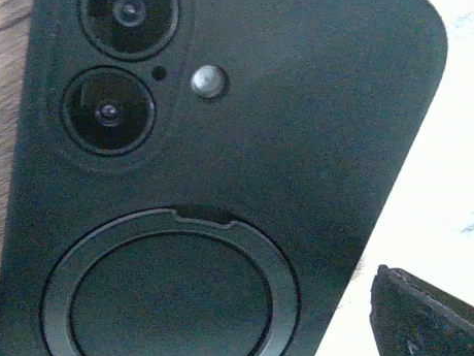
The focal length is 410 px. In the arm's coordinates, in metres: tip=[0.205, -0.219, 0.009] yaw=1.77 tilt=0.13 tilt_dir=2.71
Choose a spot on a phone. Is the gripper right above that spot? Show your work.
Phone: at (230, 89)
Going straight down, the gripper lands at: (184, 294)
Error right in the picture ≈ 0.009 m
Error up in the picture ≈ 0.049 m
Picture right, in the arm's axes = (cos(yaw), sin(yaw)) = (cos(1.77), sin(1.77)) = (-0.198, 0.980)
Picture up, in the arm's axes = (-sin(yaw), cos(yaw)) = (-0.980, -0.198)
Move = error right × picture right + error up × picture up = 0.009 × (-0.198, 0.980) + 0.049 × (-0.980, -0.198) = (-0.050, -0.001) m
New position = tip + move = (0.205, -0.219) + (-0.050, -0.001) = (0.155, -0.220) m
Distance to move = √((-0.050)² + (-0.001)²) = 0.050 m
Lined up (within 0.02 m)? 0.050 ≥ 0.02, so no
